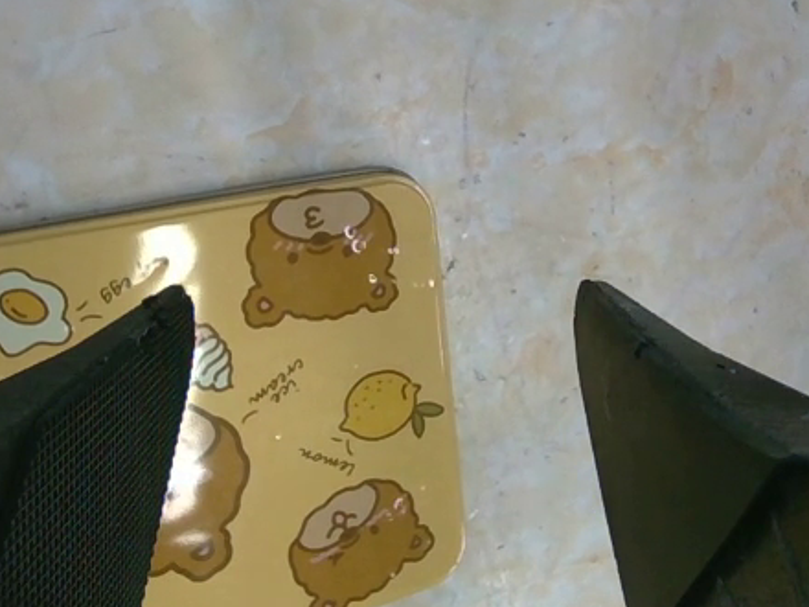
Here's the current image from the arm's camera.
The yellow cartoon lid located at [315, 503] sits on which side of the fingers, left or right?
That's left.

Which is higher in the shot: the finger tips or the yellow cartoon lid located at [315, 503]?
In the shot, the finger tips appear higher than the yellow cartoon lid located at [315, 503].

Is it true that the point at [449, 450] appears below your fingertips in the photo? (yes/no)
Yes.

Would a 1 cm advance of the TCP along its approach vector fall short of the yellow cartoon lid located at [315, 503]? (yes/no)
Yes.

